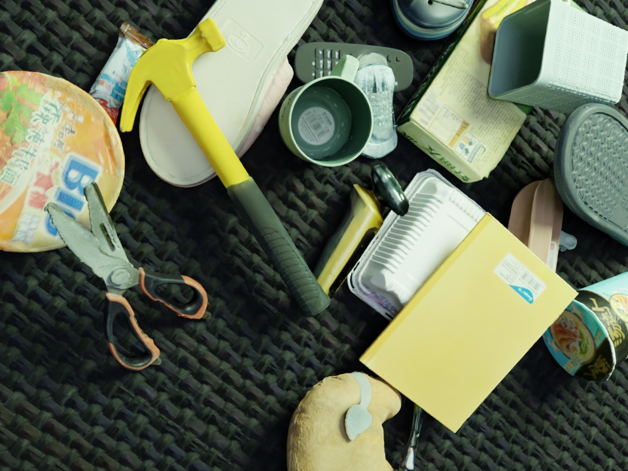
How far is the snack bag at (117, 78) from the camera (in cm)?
60.2
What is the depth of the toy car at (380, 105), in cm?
65.8
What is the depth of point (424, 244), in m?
0.643
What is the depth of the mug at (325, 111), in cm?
60.9
